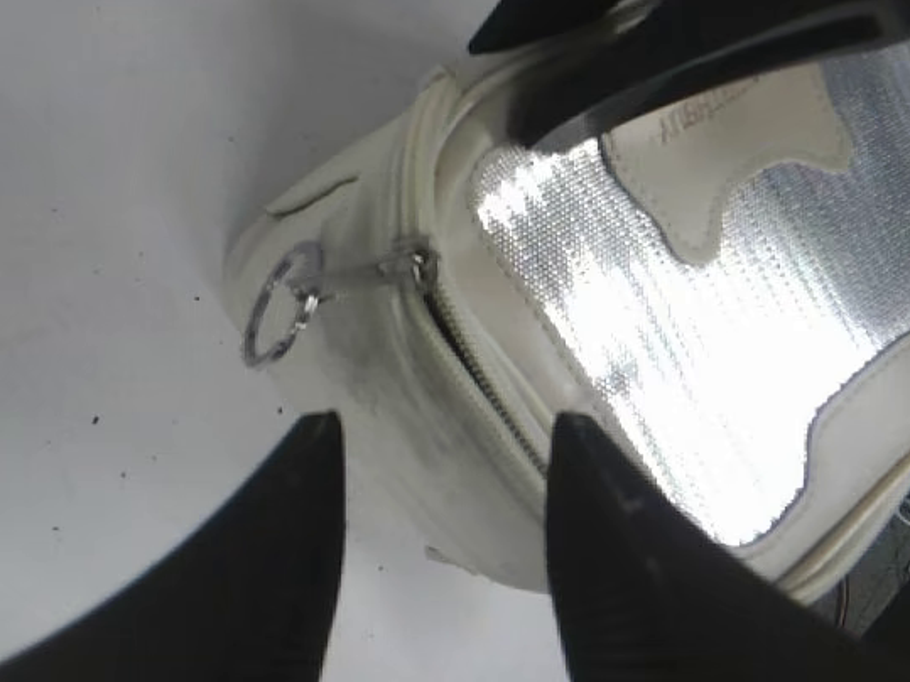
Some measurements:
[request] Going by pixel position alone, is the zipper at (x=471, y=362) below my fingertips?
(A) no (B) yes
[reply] A
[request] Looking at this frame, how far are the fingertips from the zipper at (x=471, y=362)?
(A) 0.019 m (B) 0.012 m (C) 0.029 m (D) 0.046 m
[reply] D
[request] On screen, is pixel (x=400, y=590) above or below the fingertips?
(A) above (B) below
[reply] B
